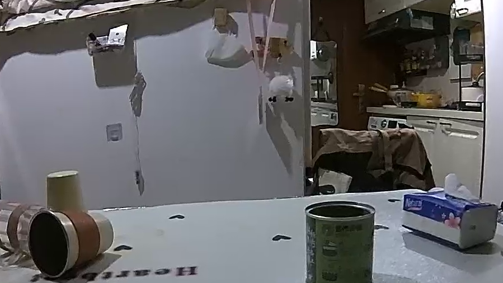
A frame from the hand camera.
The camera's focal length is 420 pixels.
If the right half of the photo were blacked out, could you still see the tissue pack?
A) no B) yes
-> A
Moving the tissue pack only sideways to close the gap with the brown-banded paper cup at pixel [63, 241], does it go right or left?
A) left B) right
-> A
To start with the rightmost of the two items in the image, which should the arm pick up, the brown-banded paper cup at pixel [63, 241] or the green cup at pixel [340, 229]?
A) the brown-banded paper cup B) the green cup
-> B
